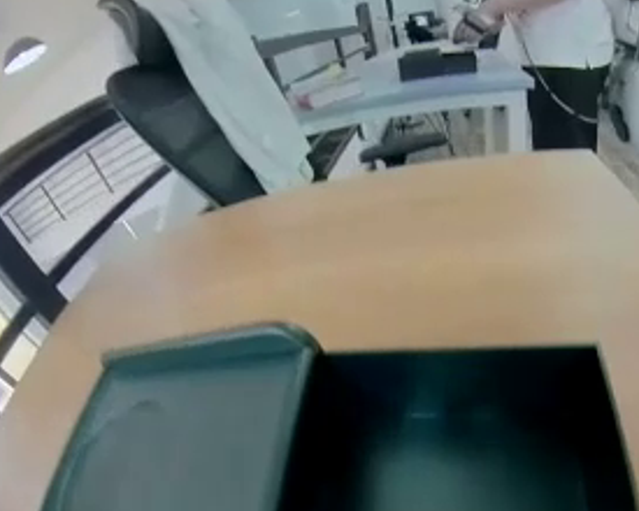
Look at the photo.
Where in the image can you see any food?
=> No food in view, so I can't say.
Note to self: check how much farther the surface at x=400, y=149 is from the camera than the surface at x=226, y=430.
=> ~848 mm
Tell me the distance from the viewpoint to the box at x=400, y=451.
=> ~156 mm
